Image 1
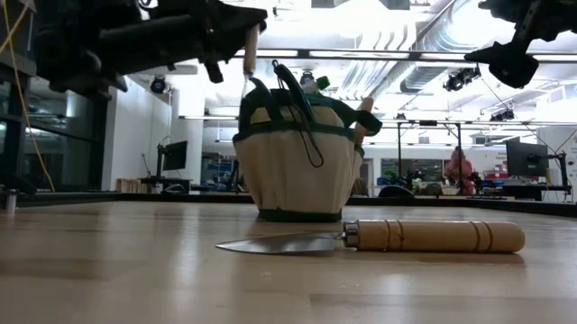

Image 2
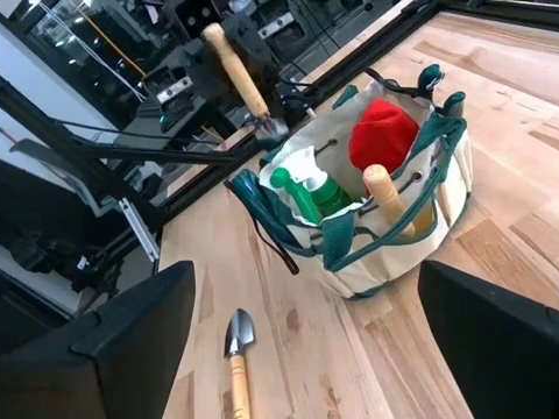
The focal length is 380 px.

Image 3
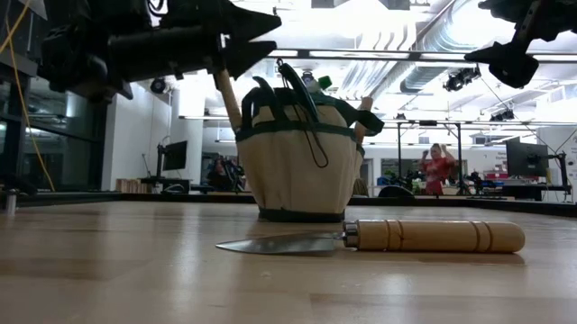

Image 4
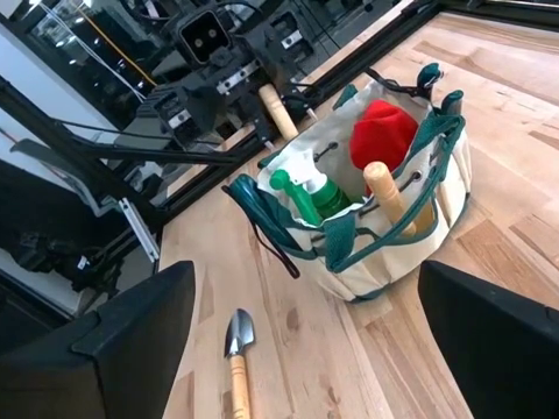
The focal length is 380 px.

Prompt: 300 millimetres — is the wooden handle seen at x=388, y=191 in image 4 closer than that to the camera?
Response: Yes.

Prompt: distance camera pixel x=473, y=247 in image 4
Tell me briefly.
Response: Depth: 362 millimetres.

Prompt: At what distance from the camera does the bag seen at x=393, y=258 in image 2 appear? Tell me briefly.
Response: Depth: 337 millimetres.

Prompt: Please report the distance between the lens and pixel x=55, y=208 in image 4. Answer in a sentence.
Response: I'd estimate 2905 millimetres.

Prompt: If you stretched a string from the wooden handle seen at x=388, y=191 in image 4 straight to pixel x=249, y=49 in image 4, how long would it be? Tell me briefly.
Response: Around 233 millimetres, point to point.

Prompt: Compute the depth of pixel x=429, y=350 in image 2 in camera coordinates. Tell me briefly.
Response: 325 millimetres or so.

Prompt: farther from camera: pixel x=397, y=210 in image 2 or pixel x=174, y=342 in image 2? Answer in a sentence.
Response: Pixel x=397, y=210 in image 2 is the more distant one.

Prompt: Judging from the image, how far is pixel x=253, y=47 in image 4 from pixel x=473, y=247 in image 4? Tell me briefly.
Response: ~294 millimetres

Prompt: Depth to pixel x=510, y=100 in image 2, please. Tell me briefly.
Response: Somewhere near 455 millimetres.

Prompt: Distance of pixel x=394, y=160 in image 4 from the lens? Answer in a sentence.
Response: It's roughly 319 millimetres from the lens.

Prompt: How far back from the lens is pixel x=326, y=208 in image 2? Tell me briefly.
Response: Somewhere near 375 millimetres.

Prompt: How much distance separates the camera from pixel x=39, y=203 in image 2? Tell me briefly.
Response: About 2797 millimetres from the camera.

